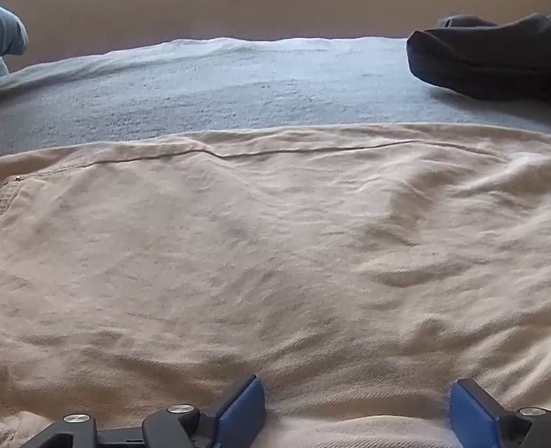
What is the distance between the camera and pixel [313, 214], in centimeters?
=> It's 23.6 centimeters away.
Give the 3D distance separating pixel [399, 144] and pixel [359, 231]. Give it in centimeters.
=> Roughly 11.6 centimeters.
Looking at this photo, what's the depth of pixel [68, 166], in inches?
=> 11.4 inches.
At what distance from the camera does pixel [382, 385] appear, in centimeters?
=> Its depth is about 15.0 centimeters.
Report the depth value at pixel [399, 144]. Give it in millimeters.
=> I'd say 314 millimeters.
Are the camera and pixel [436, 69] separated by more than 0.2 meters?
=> yep
